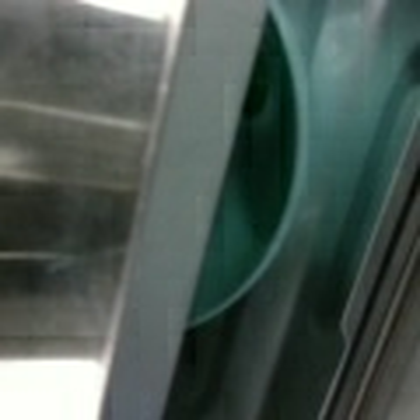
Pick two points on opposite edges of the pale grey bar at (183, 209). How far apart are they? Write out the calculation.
Actual size ≈ 1.1 cm
Opposite edges: (144, 200), (212, 216)
Size in the image = sqrt((212 - 144)^2 + (216 - 200)^2) = 70 px
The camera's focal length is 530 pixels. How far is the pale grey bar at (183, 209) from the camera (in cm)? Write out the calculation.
Depth = focal length * actual size / size in the image = 530 * 1.1 / 70 = 8.3 cm
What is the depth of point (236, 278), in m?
0.160
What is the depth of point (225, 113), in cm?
8.0
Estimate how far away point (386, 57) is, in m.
0.165
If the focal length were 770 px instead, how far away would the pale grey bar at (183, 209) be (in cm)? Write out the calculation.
Depth = focal length * actual size / size in the image = 770 * 1.1 / 70 = 12.1 cm
